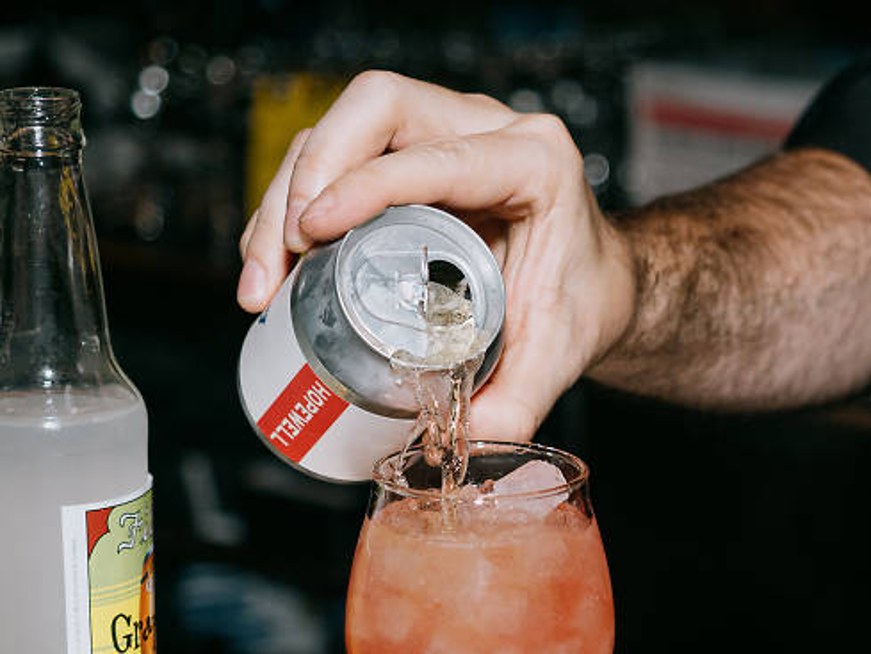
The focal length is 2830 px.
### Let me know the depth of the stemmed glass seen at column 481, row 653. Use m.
0.888 metres

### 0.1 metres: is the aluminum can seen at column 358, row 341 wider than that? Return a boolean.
false

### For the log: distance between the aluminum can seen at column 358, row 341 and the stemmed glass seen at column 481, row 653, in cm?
10.5 centimetres

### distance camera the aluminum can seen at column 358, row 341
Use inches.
35.0 inches

